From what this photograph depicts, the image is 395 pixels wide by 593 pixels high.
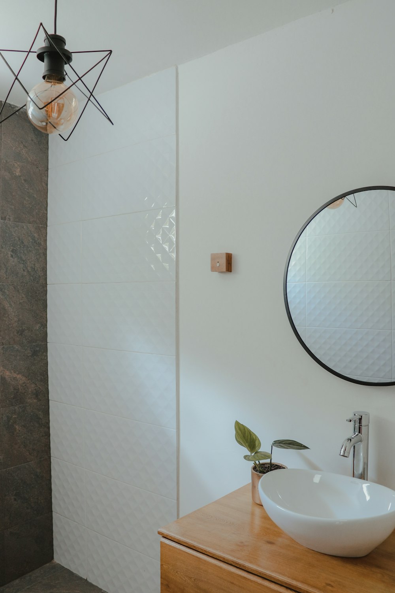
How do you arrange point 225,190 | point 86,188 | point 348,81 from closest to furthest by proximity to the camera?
point 348,81 < point 225,190 < point 86,188

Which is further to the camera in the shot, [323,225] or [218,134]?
[218,134]

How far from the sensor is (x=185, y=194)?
2.07 meters

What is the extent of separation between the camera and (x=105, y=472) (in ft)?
7.75

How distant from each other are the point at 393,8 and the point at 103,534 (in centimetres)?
263

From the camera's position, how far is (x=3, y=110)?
2.48 metres

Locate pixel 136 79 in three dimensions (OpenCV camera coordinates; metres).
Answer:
(-0.30, -1.07, 2.23)

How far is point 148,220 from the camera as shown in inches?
86.2

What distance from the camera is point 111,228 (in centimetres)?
234

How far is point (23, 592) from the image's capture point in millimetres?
2336

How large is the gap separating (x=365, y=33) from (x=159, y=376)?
1.61 metres

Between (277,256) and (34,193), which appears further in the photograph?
(34,193)

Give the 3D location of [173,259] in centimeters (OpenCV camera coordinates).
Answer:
(-11, -17, 210)

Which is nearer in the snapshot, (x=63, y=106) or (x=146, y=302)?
(x=63, y=106)

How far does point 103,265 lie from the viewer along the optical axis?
2.37 meters

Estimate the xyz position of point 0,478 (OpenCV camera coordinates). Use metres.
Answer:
(-1.05, 0.97, 2.41)

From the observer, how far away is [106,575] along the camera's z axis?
2.35 meters

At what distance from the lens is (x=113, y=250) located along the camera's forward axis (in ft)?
7.64

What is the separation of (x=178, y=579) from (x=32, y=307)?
1.70 m

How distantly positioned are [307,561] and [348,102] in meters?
1.49

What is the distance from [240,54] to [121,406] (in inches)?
67.8

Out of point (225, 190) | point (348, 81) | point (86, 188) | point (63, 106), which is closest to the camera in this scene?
point (63, 106)

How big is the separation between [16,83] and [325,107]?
5.12ft
